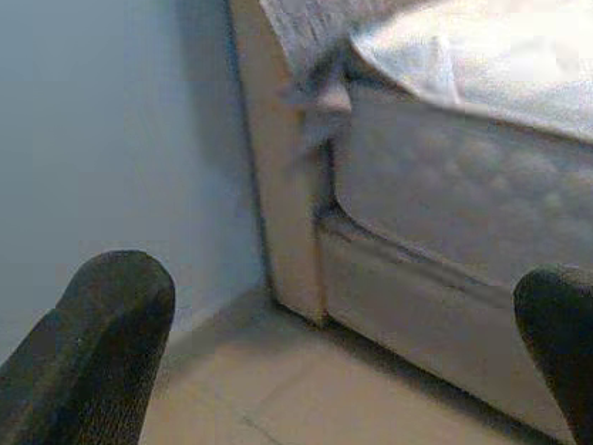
**Please determine whether the spot at x=580, y=340 is closer to the camera than the spot at x=289, y=204. Return a boolean.**
True

**So how far is the spot at x=333, y=397 from the spot at x=428, y=344 (millimeters)? Digits only.**
173

**Estimate the distance from the camera to the spot at x=307, y=221. Give it in millimeters. Digits only.**
912

**In terms of depth, which comes first from the camera: the spot at x=333, y=397 or the spot at x=481, y=186?**
spot at x=481, y=186

**How far is the spot at x=580, y=340 away from the spot at x=481, y=186 (millimeters)? Digits only.**
627

